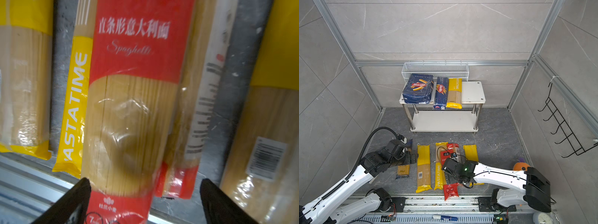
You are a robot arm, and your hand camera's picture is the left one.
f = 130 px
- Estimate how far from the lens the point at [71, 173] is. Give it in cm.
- 15.4 cm.
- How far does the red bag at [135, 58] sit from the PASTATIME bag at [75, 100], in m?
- 0.081 m.
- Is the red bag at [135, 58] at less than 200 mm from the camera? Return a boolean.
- True
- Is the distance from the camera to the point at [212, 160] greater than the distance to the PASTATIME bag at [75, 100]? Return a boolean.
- True
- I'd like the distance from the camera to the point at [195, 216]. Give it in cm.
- 17.1 cm.
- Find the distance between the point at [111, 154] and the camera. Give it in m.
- 0.112 m.
